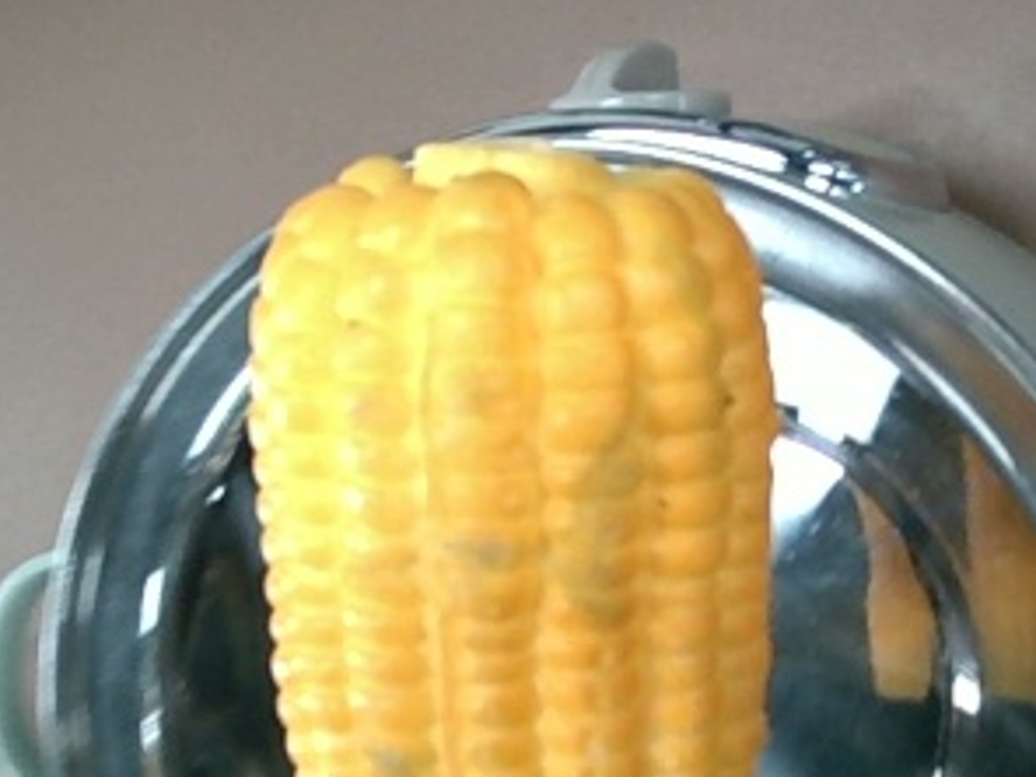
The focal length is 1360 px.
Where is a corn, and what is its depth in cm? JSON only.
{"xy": [509, 365], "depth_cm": 10.9}
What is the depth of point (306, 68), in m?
0.423
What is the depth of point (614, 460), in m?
0.111
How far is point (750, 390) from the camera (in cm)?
11.8
